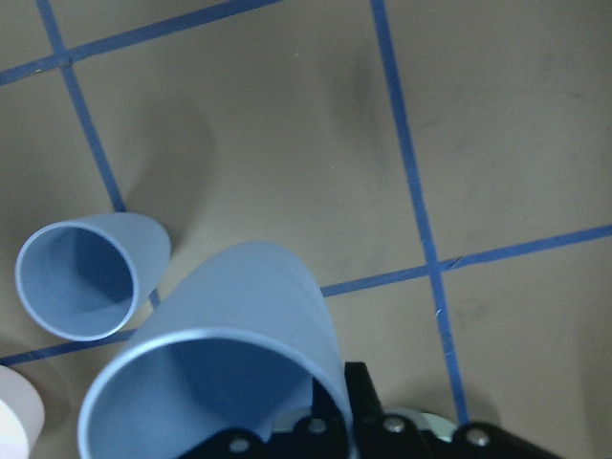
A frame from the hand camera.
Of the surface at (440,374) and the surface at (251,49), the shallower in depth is the surface at (251,49).
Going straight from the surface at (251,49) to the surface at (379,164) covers 13 cm.
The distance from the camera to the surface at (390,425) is 11 cm.
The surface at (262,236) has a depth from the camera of 38 cm.
